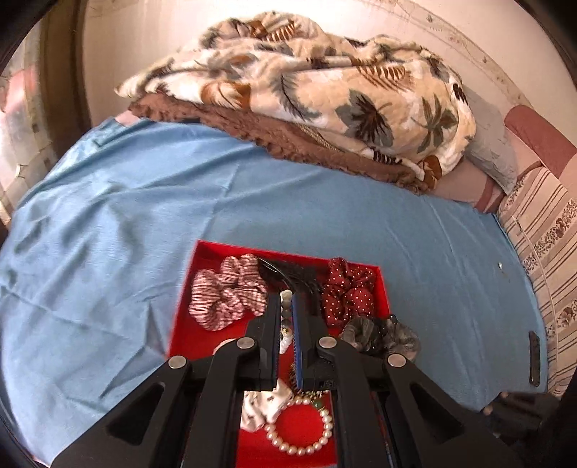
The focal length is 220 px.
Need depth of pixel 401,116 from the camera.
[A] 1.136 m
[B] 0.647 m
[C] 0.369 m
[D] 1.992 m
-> C
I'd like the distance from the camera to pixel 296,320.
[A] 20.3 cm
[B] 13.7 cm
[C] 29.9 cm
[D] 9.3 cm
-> D
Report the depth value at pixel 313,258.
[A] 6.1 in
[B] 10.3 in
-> B
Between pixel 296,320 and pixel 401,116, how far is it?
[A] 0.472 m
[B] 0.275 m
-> A
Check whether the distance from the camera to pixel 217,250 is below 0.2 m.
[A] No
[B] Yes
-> A
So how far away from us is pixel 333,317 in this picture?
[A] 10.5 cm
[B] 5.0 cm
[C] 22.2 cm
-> C
